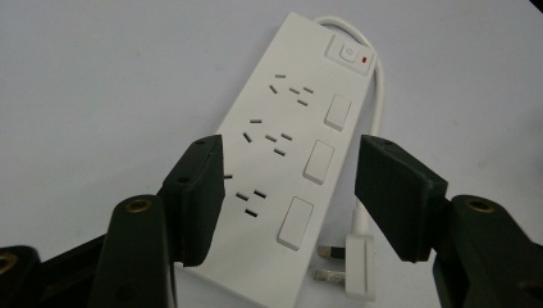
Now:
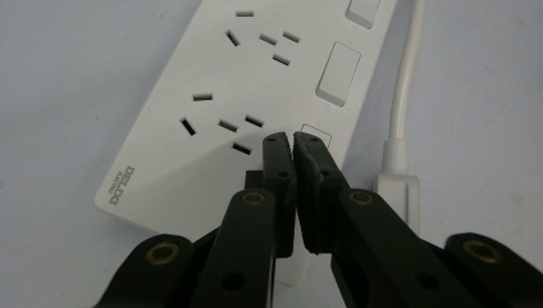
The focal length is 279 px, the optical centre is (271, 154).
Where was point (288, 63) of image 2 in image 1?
[284, 154]
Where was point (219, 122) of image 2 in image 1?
[236, 194]
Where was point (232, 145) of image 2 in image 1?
[244, 210]
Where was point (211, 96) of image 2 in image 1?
[232, 176]
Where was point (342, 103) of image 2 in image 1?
[321, 182]
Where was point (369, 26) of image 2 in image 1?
[340, 129]
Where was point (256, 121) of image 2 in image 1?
[261, 194]
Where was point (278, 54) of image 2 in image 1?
[277, 148]
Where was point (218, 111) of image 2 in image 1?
[236, 186]
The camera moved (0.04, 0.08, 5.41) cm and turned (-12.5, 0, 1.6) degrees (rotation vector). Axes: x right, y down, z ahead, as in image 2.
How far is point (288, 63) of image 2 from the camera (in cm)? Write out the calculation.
In image 1: (284, 154)
Lens distortion: small
Corrected for the turn = (284, 154) rotated by (12.5, 0, -1.6) degrees = (283, 92)
Parallax in y = 92 - 63 = 29 px
Pixels from centre = 92 - 154 = -62 px
Depth = (focal length * move down - pixels from centre * move ahead) / parallax = (279 * 0.08 - (-62) * 5.41) / 29 = (22.32 - (-335.42)) / 29 = 357.74 / 29 = 12.3 cm
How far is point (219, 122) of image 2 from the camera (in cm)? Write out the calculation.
In image 1: (236, 194)
Lens distortion: small
Corrected for the turn = (236, 194) rotated by (12.5, 0, -1.6) degrees = (237, 134)
Parallax in x = 237 - 219 = 18 px
Pixels from centre = 237 - 271 = -34 px
Depth = (focal length * move right - pixels from centre * move ahead) / parallax = (279 * 0.04 - (-34) * 5.41) / 18 = (11.16 - (-183.94)) / 18 = 195.1 / 18 = 10.8 cm
